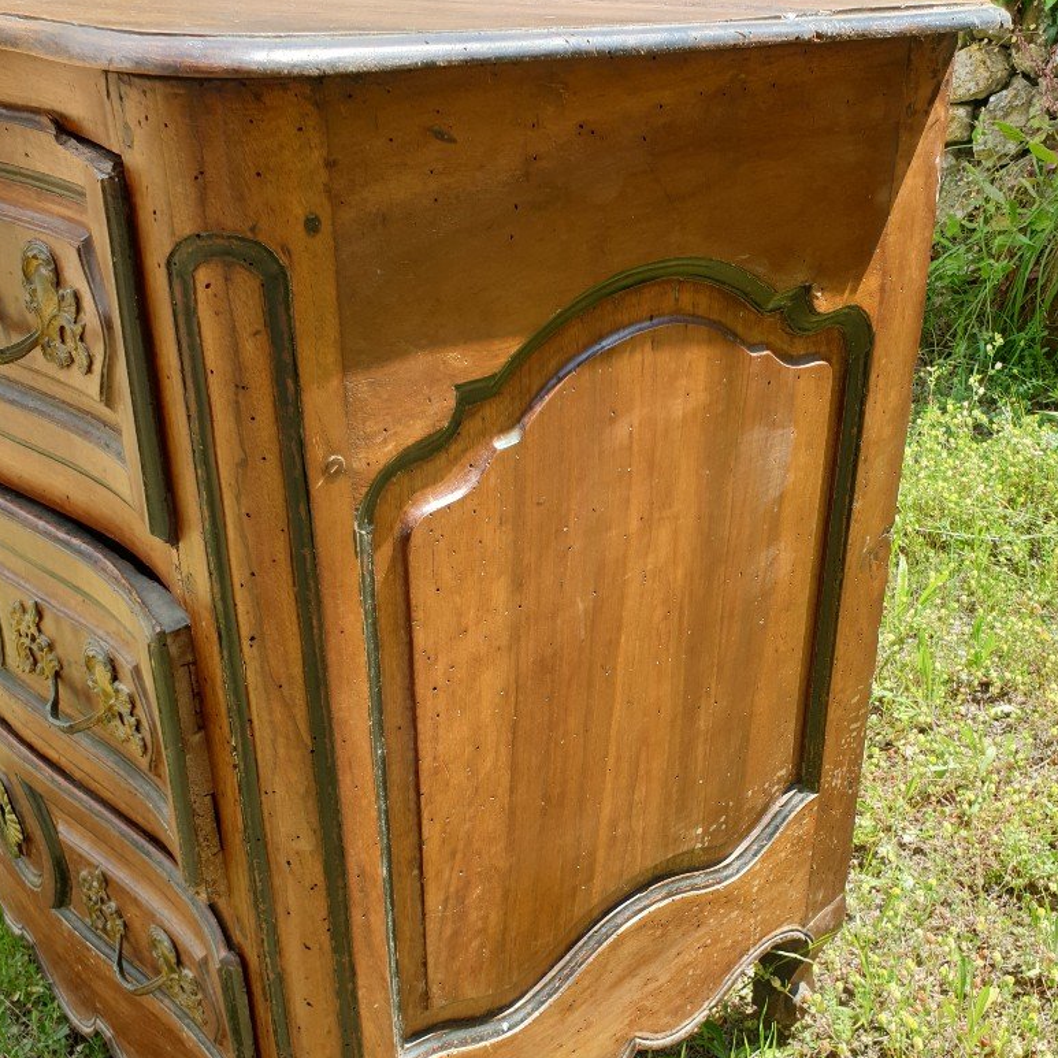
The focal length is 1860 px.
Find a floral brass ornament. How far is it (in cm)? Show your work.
Pixel: (45, 316)
Opposite edges: (41, 240), (45, 357)
Apparent size = √((45 − 41)² + (357 − 240)²) = 117 px
Physical size ≈ 7.5 cm
Distance from the camera = focal length × physical size / apparent size = 1860 × 7.5 / 117 = 119.2 cm
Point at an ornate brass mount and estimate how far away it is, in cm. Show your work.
Pixel: (159, 949)
Opposite edges: (78, 873), (203, 1021)
Apparent size = √((203 − 78)² + (1021 − 873)²) = 194 px
Physical size ≈ 14.5 cm
Distance from the camera = focal length × physical size / apparent size = 1860 × 14.5 / 194 = 139.0 cm
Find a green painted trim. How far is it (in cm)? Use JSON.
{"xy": [312, 654], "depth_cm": 115.8}
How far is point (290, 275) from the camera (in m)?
1.063
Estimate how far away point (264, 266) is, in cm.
105.5
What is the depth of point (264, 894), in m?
1.231
